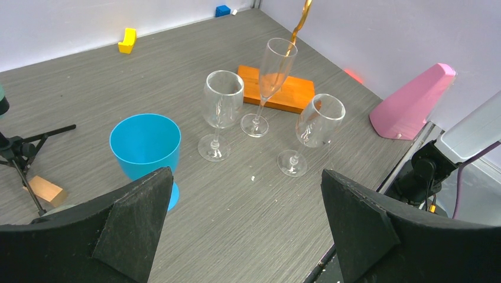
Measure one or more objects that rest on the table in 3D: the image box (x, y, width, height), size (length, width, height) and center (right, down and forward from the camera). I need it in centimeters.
clear wine glass: [198, 70, 46, 92]; [6.4, 6.4, 18.1]; [-5.7, -3.5, 46.1] cm

